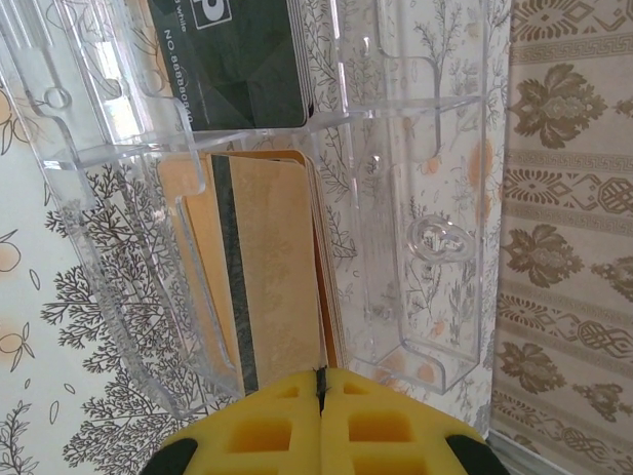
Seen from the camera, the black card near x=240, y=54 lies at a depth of 10.4cm.
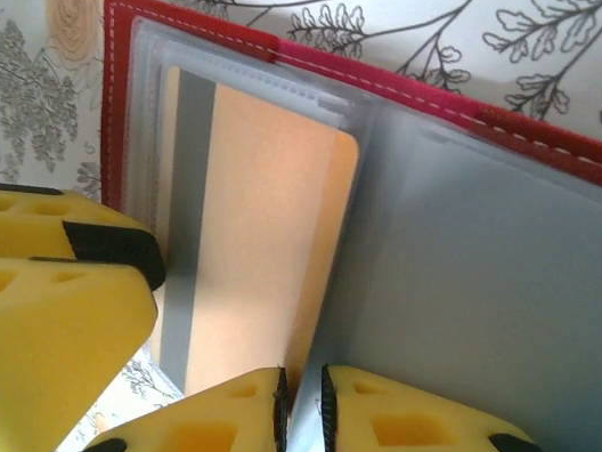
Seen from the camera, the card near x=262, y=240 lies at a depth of 9.3cm.
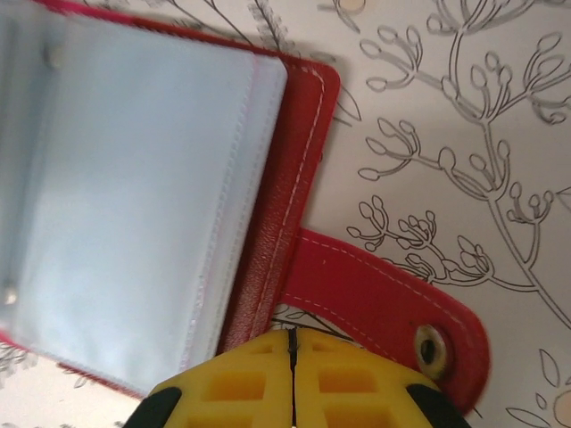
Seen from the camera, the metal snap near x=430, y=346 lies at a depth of 8.0cm.
